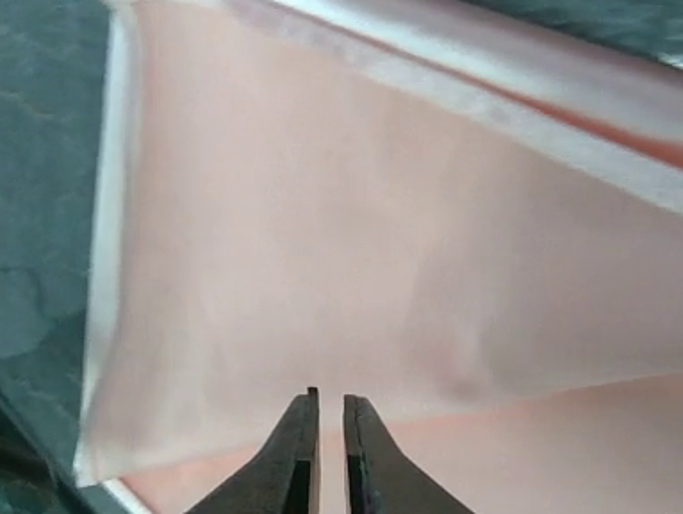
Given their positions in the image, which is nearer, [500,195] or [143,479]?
[500,195]

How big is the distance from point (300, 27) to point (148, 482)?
206 millimetres

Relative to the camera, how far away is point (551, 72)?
15.2cm

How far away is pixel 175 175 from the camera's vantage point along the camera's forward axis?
0.251 metres

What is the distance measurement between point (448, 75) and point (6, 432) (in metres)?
0.373

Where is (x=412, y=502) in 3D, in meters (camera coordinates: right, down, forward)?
(0.009, 0.032, 0.088)

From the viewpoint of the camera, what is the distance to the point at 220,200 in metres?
0.236

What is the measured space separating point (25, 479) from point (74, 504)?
0.422ft

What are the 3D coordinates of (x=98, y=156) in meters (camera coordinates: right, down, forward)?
(-0.099, -0.041, 0.288)

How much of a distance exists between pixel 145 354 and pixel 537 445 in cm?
17.6

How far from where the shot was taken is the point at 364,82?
0.187m

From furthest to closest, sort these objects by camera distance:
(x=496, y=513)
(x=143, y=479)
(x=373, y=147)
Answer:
(x=143, y=479), (x=373, y=147), (x=496, y=513)

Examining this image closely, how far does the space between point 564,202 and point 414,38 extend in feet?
0.182

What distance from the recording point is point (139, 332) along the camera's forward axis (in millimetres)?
287

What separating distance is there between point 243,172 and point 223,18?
47mm

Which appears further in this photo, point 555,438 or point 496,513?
point 555,438

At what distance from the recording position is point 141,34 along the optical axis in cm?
25.2

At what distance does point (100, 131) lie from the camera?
283 millimetres

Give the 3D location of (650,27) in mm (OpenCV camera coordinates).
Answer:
(60, -44, 138)

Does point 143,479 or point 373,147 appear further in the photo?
point 143,479

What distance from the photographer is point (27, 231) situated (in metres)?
0.345

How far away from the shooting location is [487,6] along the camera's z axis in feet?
0.528

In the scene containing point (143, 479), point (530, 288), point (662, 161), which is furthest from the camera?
point (143, 479)
